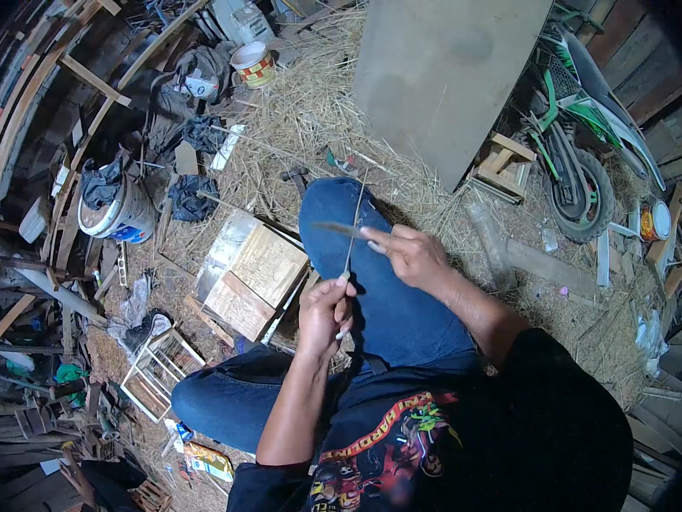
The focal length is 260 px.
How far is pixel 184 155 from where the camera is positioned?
1.006m

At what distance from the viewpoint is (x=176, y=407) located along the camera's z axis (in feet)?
1.350

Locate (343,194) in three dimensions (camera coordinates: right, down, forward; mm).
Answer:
(4, -103, 430)

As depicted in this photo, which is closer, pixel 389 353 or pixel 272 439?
pixel 272 439

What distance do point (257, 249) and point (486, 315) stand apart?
600mm

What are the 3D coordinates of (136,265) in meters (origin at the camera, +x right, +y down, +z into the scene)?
(-1.014, 0.040, 1.018)

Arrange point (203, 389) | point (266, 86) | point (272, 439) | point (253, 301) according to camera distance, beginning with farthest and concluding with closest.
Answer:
point (266, 86) → point (253, 301) → point (203, 389) → point (272, 439)

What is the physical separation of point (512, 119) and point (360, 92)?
699mm

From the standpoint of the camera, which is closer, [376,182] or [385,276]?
[385,276]

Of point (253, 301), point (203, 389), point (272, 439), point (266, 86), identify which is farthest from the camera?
point (266, 86)

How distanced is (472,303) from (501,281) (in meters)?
0.585

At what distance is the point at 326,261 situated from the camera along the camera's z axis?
16.89 inches

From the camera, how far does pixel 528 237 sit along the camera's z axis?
2.740 feet

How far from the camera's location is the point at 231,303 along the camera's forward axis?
2.258ft

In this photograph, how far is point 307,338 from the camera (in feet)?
1.157

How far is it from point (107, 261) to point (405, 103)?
1576mm

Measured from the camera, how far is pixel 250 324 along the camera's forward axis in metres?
0.679

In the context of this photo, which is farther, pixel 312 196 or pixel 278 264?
pixel 278 264

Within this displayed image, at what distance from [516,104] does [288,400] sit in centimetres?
130.4

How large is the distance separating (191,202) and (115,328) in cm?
73.4

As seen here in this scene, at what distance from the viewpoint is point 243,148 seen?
969 mm

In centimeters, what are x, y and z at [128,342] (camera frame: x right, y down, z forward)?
(-94.1, 37.7, 83.9)

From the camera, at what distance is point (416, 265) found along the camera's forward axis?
0.375 m
